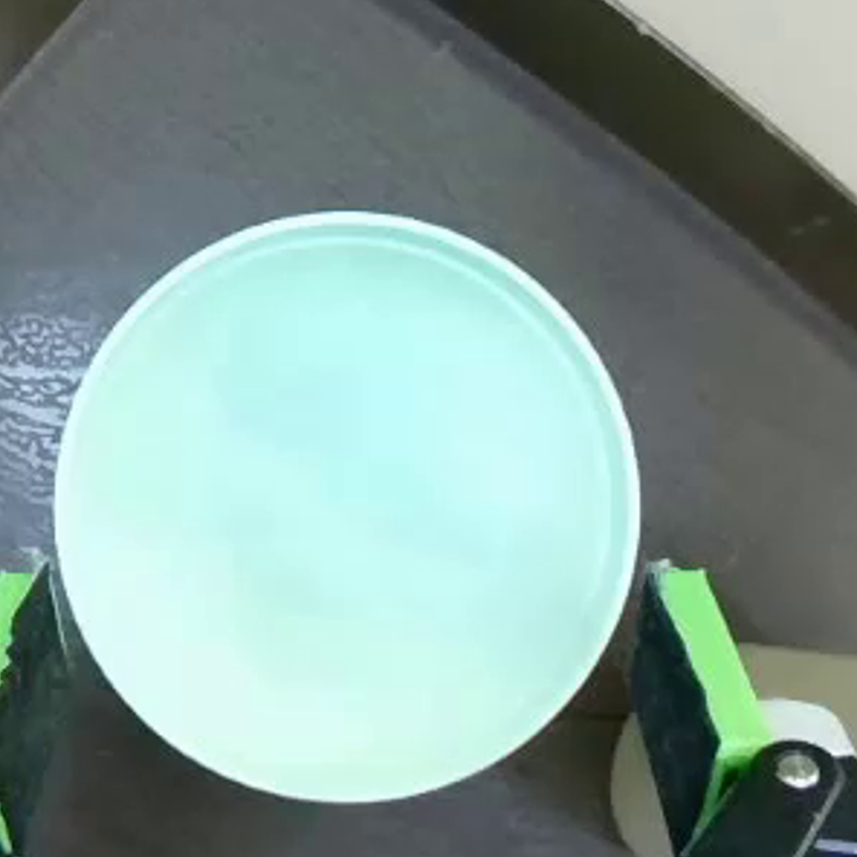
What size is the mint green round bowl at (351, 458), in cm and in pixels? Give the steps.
Physical size ≈ 11.2 cm
Edge pixels: (347, 212), (347, 800)
Size in the image = 800 − 212 = 588 px
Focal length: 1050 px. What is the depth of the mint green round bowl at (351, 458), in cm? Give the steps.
Depth = focal length × physical size / size in the image = 1050 × 11.2 / 588 = 20.0 cm
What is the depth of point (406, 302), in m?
0.209
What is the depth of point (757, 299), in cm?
26.9
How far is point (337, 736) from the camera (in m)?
0.188
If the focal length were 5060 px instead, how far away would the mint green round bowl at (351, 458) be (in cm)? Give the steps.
Depth = focal length × physical size / size in the image = 5060 × 11.2 / 588 = 96.4 cm
